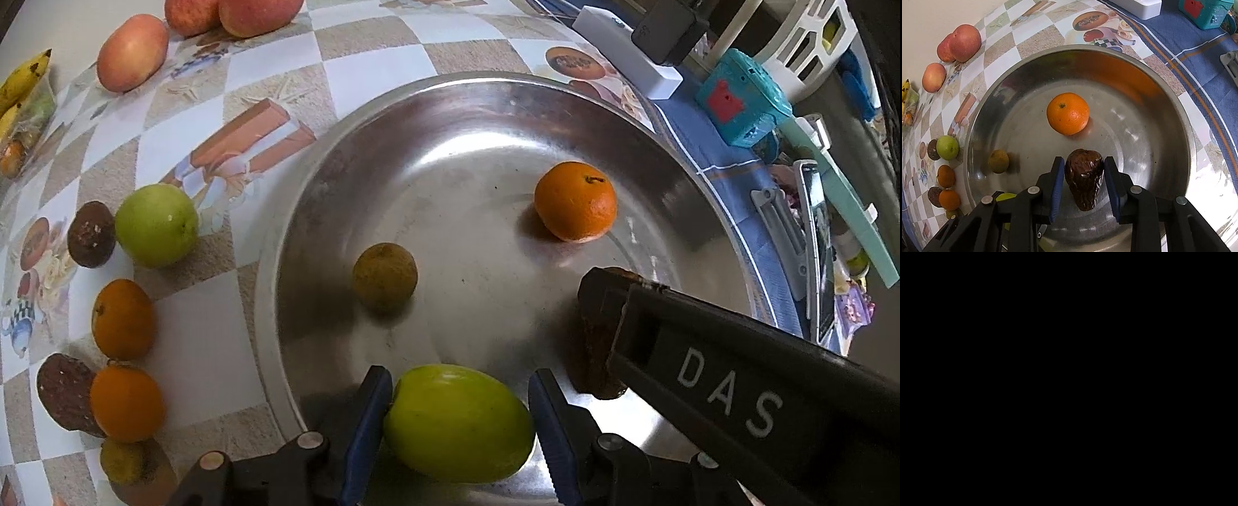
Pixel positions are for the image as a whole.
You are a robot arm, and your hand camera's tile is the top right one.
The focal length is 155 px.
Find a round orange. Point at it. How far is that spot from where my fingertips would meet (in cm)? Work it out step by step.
Where the fingertips would meet: at (1083, 164), depth ~ 12.9 cm
Round orange: at (1068, 114), depth ~ 13.0 cm
Forward = object depth - fingertip depth = 13.0 - 12.9 = 0.1 cm
Right of the fingertips ~ -1.3 cm
Down from the fingertips ~ -4.3 cm
Total distance = sqrt(forward**2 + right**2 + down**2) = sqrt(0.1**2 + (-1.3)**2 + (-4.3)**2) = 4.5 cm
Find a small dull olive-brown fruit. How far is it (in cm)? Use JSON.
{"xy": [998, 161], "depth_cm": 14.4}
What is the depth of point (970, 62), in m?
0.24
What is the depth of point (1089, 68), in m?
0.16
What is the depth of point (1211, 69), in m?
0.15
